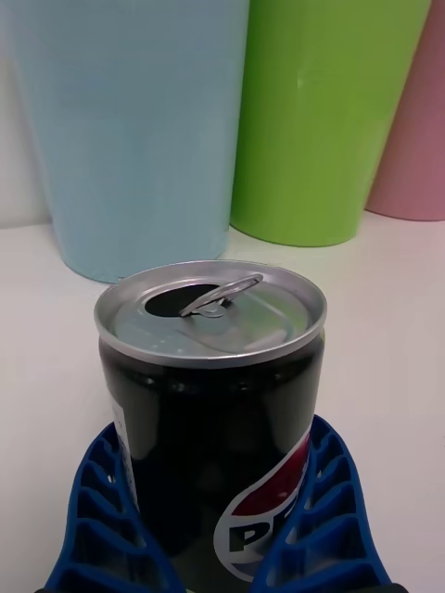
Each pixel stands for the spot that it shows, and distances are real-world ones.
measured distance pixel (x=214, y=54) to pixel (x=61, y=445):
0.229 meters.
estimated depth of pixel (x=61, y=445):
0.172 meters.
pixel (x=324, y=215) camera depth:
0.331 meters.
pixel (x=143, y=59) z distance from camera:
0.195 meters.
